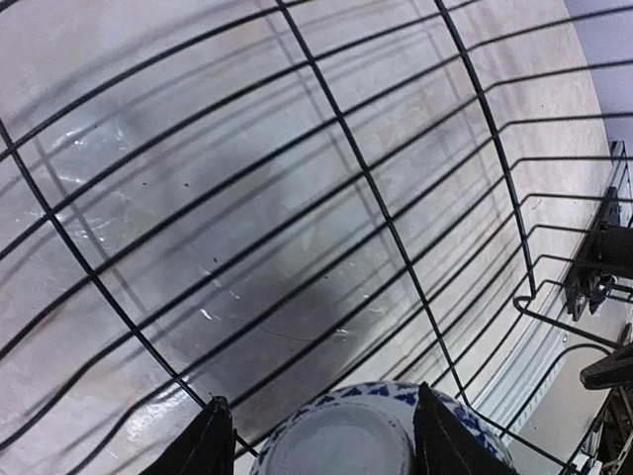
* **measured depth of the surface at <569, 372>:** 13.8 inches
* **less depth (the surface at <276, 379> vs the surface at <458, 277>):** the surface at <276, 379>
* **sensor-to-surface at <280, 32> distance:** 5.8 inches
* **line length the surface at <292, 239> to the surface at <458, 277>:** 4.8 inches
